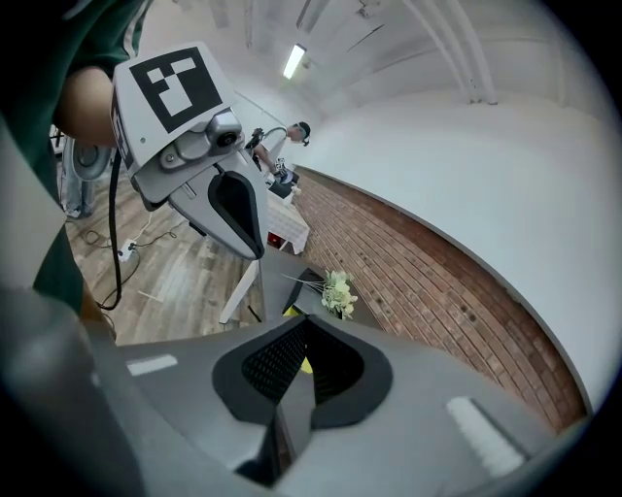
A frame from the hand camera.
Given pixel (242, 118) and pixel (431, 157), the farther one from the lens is pixel (242, 118).
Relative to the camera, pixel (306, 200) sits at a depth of 98.6 in.
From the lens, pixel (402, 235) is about 39.7 in away.
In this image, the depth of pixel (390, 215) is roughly 45.4 in.
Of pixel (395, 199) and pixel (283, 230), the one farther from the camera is pixel (283, 230).
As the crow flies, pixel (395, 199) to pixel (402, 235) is 11.3 in.
